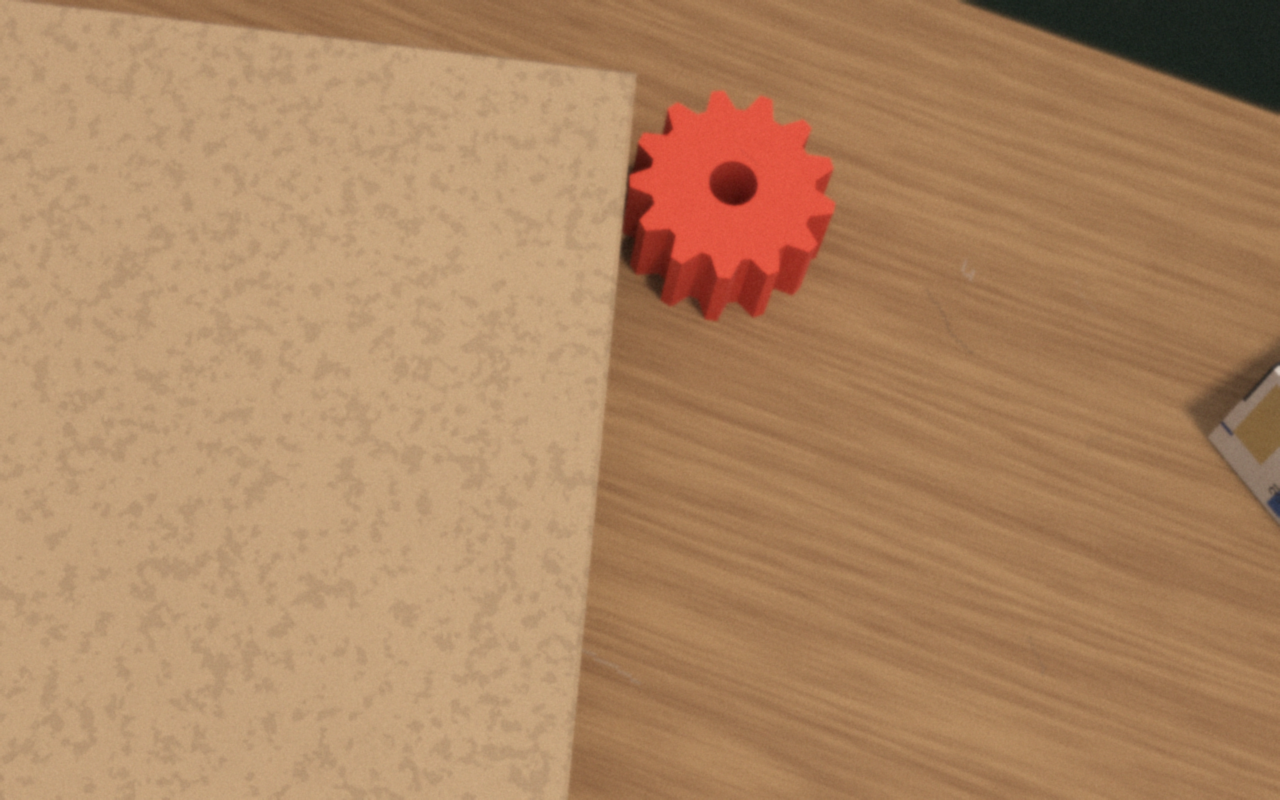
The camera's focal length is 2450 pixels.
The depth of the spot at (574, 73) is 0.407 metres.
Taking depth into account, the gear at (727, 205) and the spot at (574, 73) are 0.034 metres apart.
The direct distance between the spot at (1170, 242) and the spot at (625, 582) works out to 0.117 metres.
The gear at (727, 205) sits 0.407 metres from the camera.
The straight-line distance between the spot at (585, 471) and the spot at (547, 222) is 0.043 metres.
As the crow flies, the spot at (165, 325) to the spot at (594, 143) is 0.076 metres.
Seen from the camera, the spot at (1170, 242) lies at a depth of 0.433 metres.
